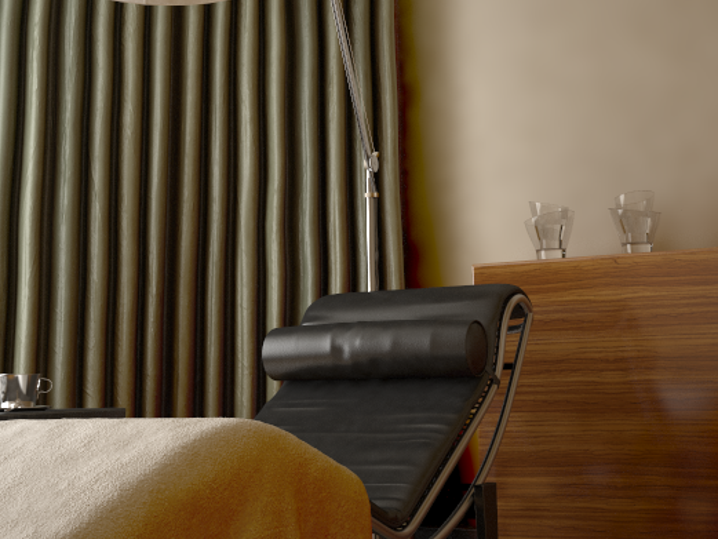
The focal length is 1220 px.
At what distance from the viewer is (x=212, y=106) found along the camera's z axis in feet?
13.0

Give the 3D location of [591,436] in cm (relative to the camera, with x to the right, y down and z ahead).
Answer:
(64, 45, 344)

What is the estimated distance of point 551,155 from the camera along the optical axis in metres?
4.01

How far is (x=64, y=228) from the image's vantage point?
12.2 ft

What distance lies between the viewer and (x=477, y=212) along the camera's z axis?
13.6ft

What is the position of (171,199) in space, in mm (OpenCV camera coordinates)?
(-602, -228, 3946)

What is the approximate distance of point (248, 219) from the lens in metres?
3.95

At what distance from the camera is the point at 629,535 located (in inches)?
133

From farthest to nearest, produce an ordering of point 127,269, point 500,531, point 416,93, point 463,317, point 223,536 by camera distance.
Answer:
point 416,93 → point 127,269 → point 500,531 → point 463,317 → point 223,536

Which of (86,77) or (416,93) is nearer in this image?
(86,77)

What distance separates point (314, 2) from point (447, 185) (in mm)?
777

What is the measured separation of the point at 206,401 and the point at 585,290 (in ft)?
4.09

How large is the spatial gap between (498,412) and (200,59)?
1.47m

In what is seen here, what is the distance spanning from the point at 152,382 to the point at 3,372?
0.43 m

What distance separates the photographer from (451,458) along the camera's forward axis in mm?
2681

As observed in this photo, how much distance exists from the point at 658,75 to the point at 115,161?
1.76 m

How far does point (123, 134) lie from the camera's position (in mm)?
3838

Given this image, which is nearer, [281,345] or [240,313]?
[281,345]

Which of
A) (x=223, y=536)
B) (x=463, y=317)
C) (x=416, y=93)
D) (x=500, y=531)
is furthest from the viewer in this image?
(x=416, y=93)

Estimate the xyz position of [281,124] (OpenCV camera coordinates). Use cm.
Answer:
(-25, -47, 397)

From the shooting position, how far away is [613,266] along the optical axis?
3432mm

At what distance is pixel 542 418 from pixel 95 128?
161cm
